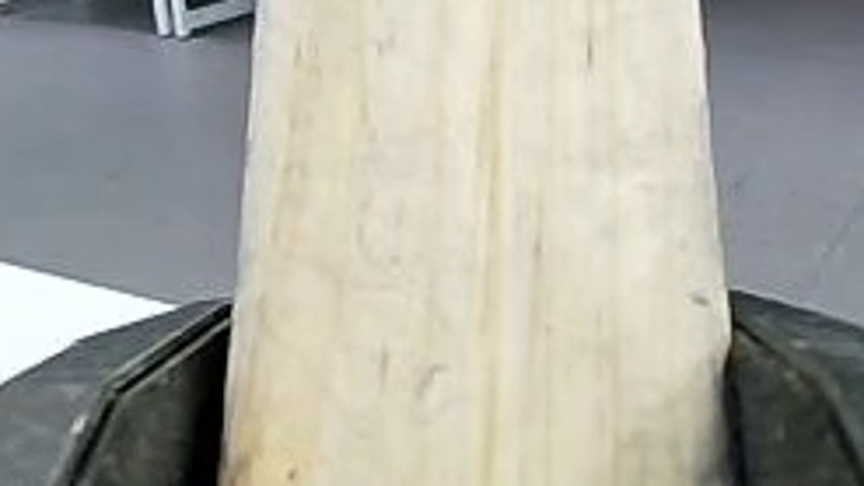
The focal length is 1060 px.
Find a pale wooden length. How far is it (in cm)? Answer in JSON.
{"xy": [477, 316], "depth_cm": 8.2}
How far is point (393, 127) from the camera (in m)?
0.09
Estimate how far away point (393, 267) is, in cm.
8.3
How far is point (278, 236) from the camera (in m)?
0.08
